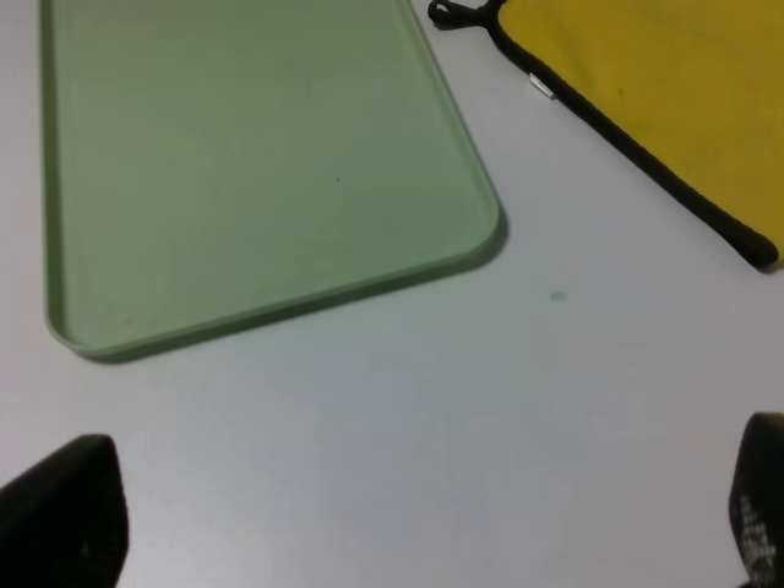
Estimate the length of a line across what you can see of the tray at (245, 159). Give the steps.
Real span: about 27.7 cm
Edge pixels: (44, 182), (484, 172)
Span in the image = sqrt((484 - 44)^2 + (182 - 172)^2) = 440 px
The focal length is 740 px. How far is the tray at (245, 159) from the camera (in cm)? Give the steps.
Depth = focal length * real span / span in the image = 740 * 27.7 / 440 = 46.6 cm
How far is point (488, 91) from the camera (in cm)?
50.8
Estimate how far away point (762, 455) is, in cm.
11.2
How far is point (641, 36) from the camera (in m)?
0.52
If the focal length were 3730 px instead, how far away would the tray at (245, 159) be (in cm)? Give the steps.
Depth = focal length * real span / span in the image = 3730 * 27.7 / 440 = 234.8 cm
